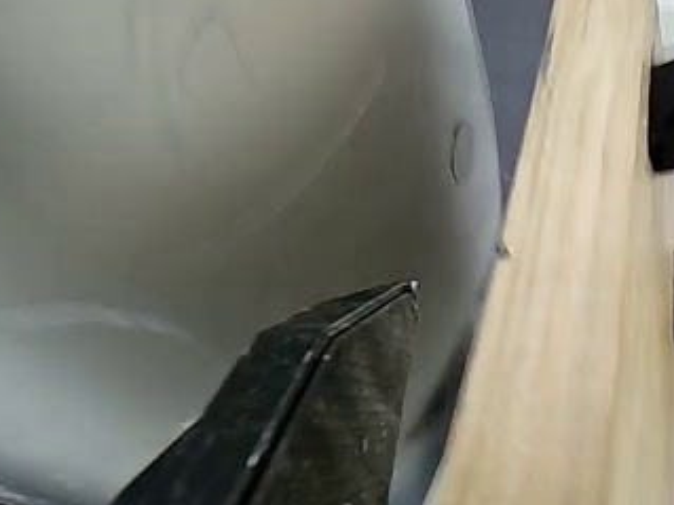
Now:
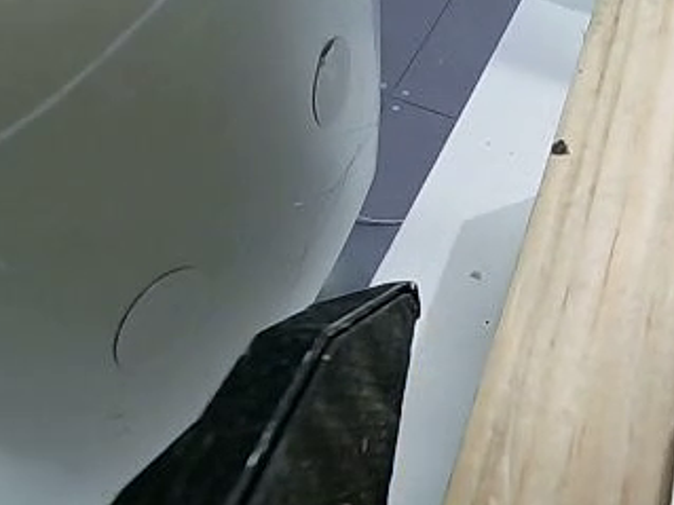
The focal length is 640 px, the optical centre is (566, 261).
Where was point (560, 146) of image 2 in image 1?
moved
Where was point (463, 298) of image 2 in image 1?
hidden
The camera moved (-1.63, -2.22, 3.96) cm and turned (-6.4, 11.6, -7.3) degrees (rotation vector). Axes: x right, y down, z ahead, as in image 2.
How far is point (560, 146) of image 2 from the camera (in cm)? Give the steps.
Same point in image 1: it moved, so can't triangulate
Depth by eye ≈ 10.9 cm
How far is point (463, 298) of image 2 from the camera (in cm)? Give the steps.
Same point in image 1: hidden, so can't triangulate
Depth by eye ≈ 23.0 cm
